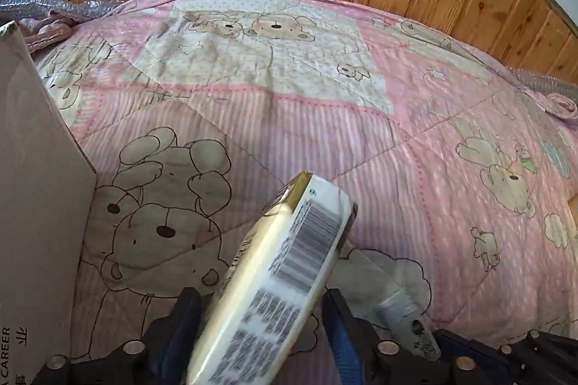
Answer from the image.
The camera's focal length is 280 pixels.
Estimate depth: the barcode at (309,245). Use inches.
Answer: 3.7 in
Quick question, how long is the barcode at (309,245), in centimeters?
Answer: 3.0 cm
